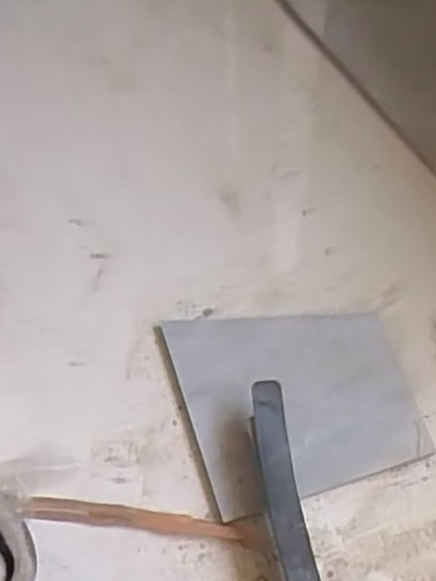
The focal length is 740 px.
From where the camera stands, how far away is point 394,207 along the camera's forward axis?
61.0 centimetres

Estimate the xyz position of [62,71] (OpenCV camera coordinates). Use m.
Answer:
(-0.137, -0.191, 0.725)

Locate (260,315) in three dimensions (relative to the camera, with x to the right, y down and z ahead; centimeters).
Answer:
(3.3, 2.1, 57.0)

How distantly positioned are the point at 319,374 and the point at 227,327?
7.9 centimetres

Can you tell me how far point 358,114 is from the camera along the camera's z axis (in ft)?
2.138

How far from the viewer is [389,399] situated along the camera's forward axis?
0.521 meters

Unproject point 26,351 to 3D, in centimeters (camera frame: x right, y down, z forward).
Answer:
(-14.1, 4.8, 56.7)

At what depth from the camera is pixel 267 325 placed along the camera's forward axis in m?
0.558

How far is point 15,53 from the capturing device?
0.735m

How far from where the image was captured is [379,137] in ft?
2.110

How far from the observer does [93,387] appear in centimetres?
55.1

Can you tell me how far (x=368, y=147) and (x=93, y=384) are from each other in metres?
0.300

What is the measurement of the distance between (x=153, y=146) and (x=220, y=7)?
0.156 meters

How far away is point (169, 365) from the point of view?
55.7cm

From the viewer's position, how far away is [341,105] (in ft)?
2.151

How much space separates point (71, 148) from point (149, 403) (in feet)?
0.836

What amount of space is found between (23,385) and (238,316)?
0.166 m
